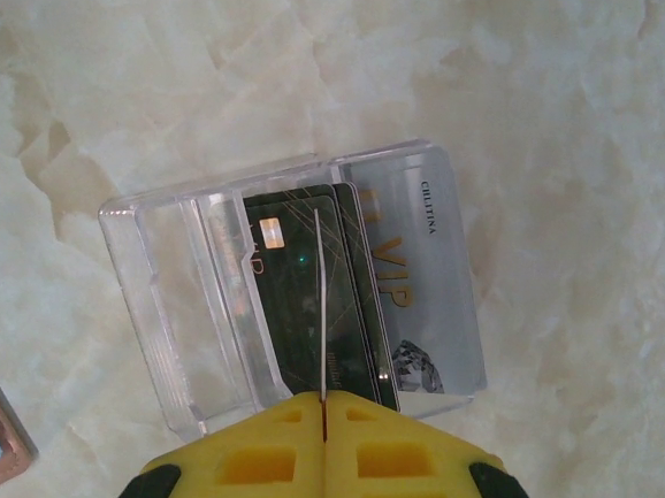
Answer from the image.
Input: camera to pixel (344, 138) distance pls
(A) 12.6 centimeters
(B) 20.8 centimeters
Output: (B)
Input: How far apart are pixel (516, 7) and pixel (8, 145) in real space, point to point?
(A) 13.1 centimeters
(B) 23.8 centimeters
(C) 43.2 centimeters
Output: (B)
Input: What is the Euclidean distance between pixel (593, 495) and pixel (52, 219)?
(A) 115.2 centimeters
(B) 63.7 centimeters
(C) 35.2 centimeters
(D) 19.5 centimeters
Output: (C)
Input: Is pixel (8, 145) less than 28 centimeters out from the lens?
(A) No
(B) Yes
Output: (B)
Input: How far does the camera sit from pixel (52, 219)?
(A) 17.4 centimeters
(B) 31.7 centimeters
Output: (A)
